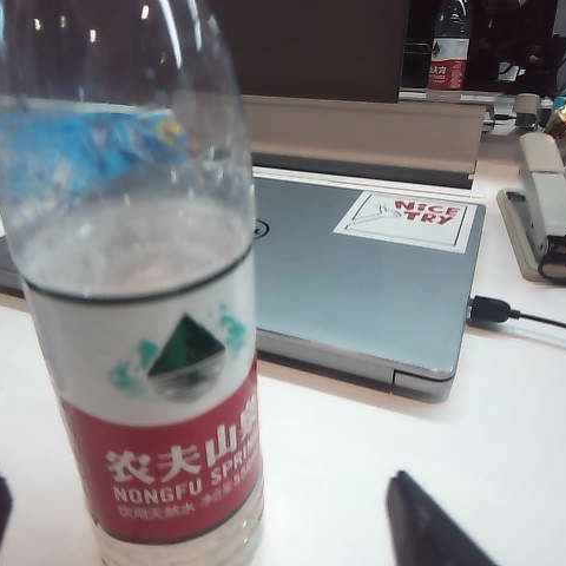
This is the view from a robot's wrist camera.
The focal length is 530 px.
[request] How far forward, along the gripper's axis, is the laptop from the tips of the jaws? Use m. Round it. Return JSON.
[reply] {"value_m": 0.23}
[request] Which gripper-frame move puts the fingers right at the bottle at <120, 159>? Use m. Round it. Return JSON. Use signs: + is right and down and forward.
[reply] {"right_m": -0.02, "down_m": -0.04, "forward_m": 0.05}
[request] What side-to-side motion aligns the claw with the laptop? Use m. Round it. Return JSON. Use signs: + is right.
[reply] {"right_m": 0.08}
